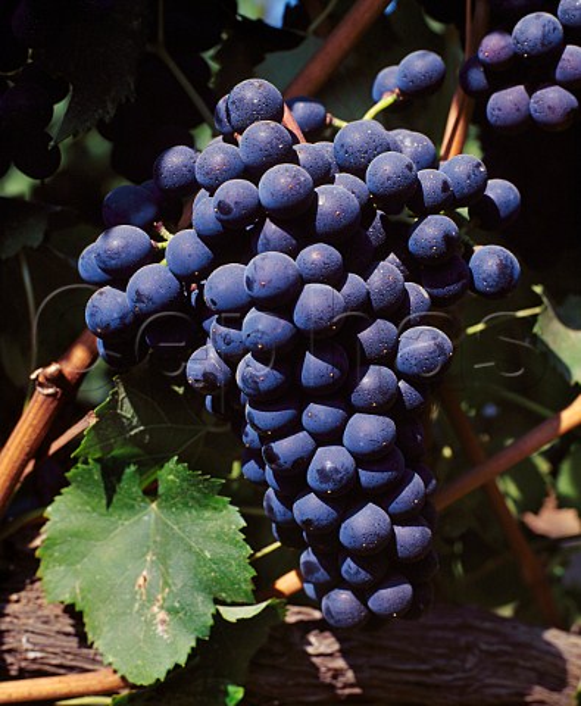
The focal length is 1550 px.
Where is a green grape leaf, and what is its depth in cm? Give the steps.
Location: (143, 562)
Edges: (87, 462), (193, 644)
Size in the image = sqrt((193 - 87)^2 + (644 - 462)^2) = 211 px
Actual size: about 6.1 cm
Depth = focal length * actual size / size in the image = 1550 * 6.1 / 211 = 44.8 cm
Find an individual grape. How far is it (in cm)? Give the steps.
Location: (361, 146)
Edges: (339, 165), (383, 127)
Size in the image = sqrt((383 - 339)^2 + (165 - 127)^2) = 58 px
Actual size: about 1.5 cm
Depth = focal length * actual size / size in the image = 1550 * 1.5 / 58 = 40.1 cm
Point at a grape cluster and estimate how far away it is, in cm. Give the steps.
Location: (314, 322)
Edges: (247, 84), (393, 614)
Size in the image = sqrt((393 - 247)^2 + (614 - 84)^2) = 550 px
Actual size: about 14.2 cm
Depth = focal length * actual size / size in the image = 1550 * 14.2 / 550 = 40.0 cm
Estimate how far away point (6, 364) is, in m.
0.534
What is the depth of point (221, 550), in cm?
44.5
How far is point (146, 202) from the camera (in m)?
0.421
